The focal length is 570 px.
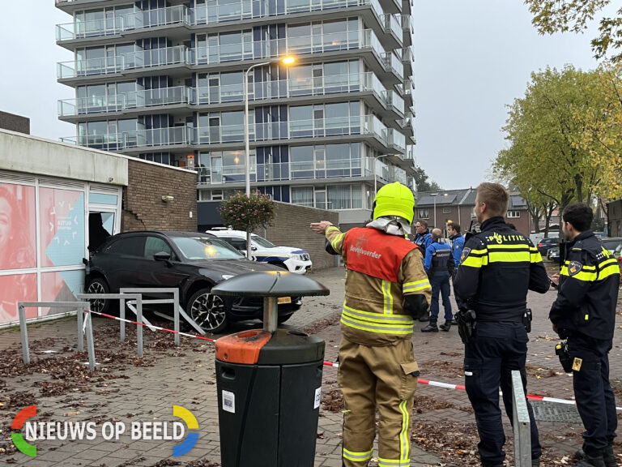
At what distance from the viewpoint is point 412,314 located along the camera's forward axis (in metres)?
3.34

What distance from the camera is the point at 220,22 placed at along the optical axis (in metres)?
42.7

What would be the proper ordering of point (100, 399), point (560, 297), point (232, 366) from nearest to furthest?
point (232, 366)
point (560, 297)
point (100, 399)

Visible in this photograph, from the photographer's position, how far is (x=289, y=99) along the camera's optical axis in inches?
1656

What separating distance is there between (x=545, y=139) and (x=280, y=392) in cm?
3532

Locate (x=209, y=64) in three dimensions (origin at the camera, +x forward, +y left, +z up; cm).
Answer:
(4322, 775, 1288)

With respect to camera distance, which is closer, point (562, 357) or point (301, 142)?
point (562, 357)

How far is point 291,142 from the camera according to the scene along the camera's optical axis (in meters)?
42.6

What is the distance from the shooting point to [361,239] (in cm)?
352

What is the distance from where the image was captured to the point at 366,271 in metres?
3.45

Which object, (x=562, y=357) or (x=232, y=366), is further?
(x=562, y=357)

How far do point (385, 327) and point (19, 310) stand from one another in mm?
5509

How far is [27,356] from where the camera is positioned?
23.4 ft

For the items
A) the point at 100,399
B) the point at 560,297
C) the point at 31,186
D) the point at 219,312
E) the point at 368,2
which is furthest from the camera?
the point at 368,2

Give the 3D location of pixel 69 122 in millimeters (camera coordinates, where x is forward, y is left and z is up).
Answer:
(47438, 20243, 9324)

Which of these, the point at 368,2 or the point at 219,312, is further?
the point at 368,2

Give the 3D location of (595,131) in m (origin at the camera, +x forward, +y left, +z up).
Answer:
(20.50, -10.30, 3.68)

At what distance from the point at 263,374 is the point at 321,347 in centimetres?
36

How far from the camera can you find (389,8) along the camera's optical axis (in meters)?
48.0

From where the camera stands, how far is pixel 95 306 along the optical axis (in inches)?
436

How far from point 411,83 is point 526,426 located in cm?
6049

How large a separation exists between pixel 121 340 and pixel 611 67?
1918cm

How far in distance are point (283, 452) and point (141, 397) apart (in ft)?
10.1
